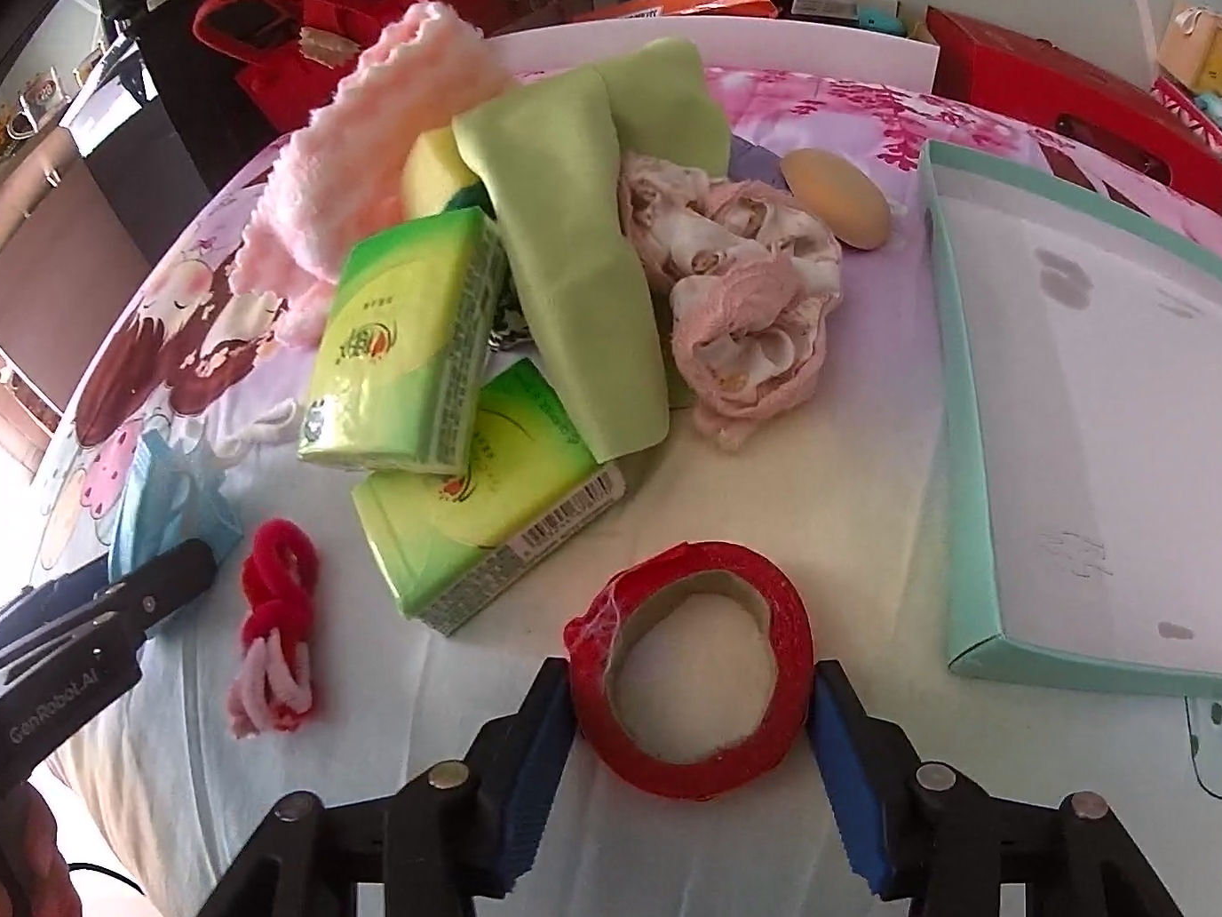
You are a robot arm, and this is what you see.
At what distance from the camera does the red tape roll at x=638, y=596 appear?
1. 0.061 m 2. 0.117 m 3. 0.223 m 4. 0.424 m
2
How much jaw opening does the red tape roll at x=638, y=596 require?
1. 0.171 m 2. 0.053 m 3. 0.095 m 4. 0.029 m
2
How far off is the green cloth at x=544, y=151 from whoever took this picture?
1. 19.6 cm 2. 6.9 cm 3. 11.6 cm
3
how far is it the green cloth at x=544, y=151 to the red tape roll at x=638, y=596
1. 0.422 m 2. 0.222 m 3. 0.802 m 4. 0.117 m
4
